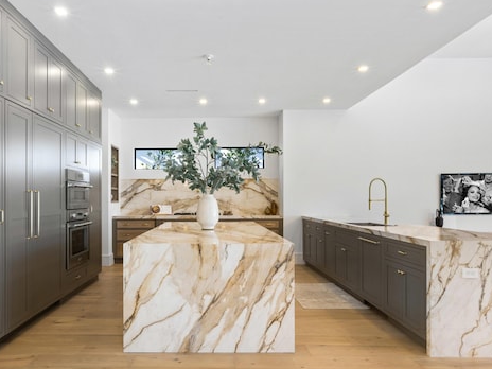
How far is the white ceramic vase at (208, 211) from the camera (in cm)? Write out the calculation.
Edges: (208, 193), (208, 230)
Actual size ≈ 33.9 cm
Size in pixels = 230 − 193 = 37 px
Focal length ≈ 340 px
Depth = focal length × actual size ÷ size in pixels = 340 × 33.9 ÷ 37 = 311.5 cm
